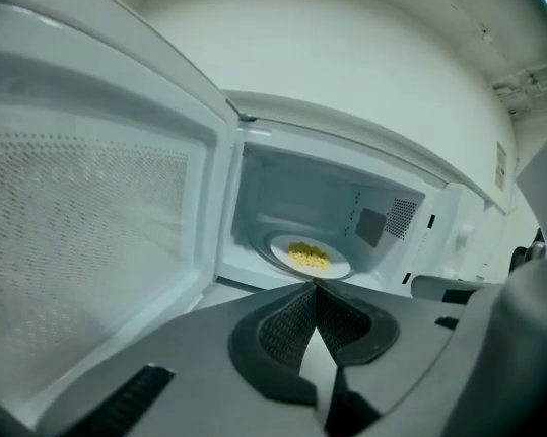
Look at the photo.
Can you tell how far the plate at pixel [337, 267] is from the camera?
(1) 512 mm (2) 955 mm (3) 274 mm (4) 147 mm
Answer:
(3) 274 mm
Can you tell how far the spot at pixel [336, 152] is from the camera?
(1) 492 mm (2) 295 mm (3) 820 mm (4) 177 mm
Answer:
(4) 177 mm
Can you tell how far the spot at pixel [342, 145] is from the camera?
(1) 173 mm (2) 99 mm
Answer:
(1) 173 mm
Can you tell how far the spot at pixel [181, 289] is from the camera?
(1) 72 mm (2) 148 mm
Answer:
(2) 148 mm
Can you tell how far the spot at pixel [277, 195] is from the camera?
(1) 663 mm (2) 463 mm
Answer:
(2) 463 mm
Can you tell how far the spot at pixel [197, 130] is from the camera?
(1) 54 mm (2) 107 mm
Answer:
(2) 107 mm
